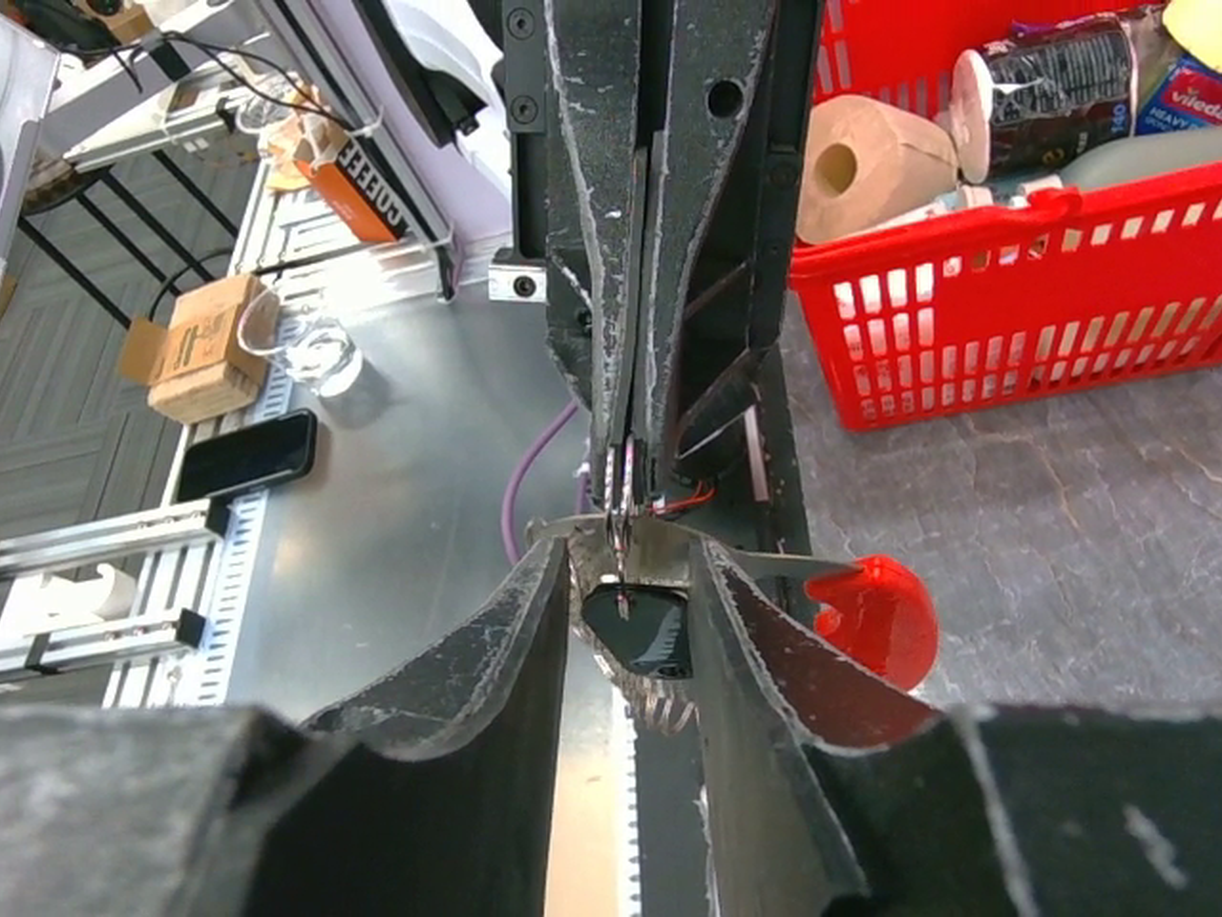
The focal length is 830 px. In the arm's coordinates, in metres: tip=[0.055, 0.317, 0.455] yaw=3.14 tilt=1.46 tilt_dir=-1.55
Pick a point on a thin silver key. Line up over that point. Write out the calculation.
Thin silver key: pixel (619, 501)
Going straight down, the gripper lands at: (626, 557)
Gap right in the image ~ 0.001 m
Gap up in the image ~ 0.008 m
Image right, in the arm's axes = (cos(yaw), sin(yaw)) = (cos(3.14), sin(3.14)) = (-1.000, 0.002)
Image up, in the arm's axes = (-sin(yaw), cos(yaw)) = (-0.002, -1.000)
Move = gap right * image right + gap up * image up = 0.001 * (-1.000, 0.002) + 0.008 * (-0.002, -1.000) = (-0.001, -0.008) m
New position = tip + move = (0.055, 0.317) + (-0.001, -0.008) = (0.054, 0.309) m
Distance to move = sqrt((-0.001)**2 + (-0.008)**2) = 0.008 m
Lined up before moving (within 0.02 m)? 0.008 < 0.02, so yes
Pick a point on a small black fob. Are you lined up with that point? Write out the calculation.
Small black fob: pixel (642, 629)
Going straight down, the gripper lands at: (626, 557)
Gap right in the image ~ 0.001 m
Gap up in the image ~ -0.011 m
Image right, in the arm's axes = (cos(yaw), sin(yaw)) = (cos(3.14), sin(3.14)) = (-1.000, 0.002)
Image up, in the arm's axes = (-sin(yaw), cos(yaw)) = (-0.002, -1.000)
Move = gap right * image right + gap up * image up = 0.001 * (-1.000, 0.002) + (-0.011) * (-0.002, -1.000) = (-0.001, 0.011) m
New position = tip + move = (0.055, 0.317) + (-0.001, 0.011) = (0.054, 0.328) m
Distance to move = sqrt((-0.001)**2 + 0.011**2) = 0.011 m
Lined up (within 0.02 m)? 0.011 < 0.02, so yes
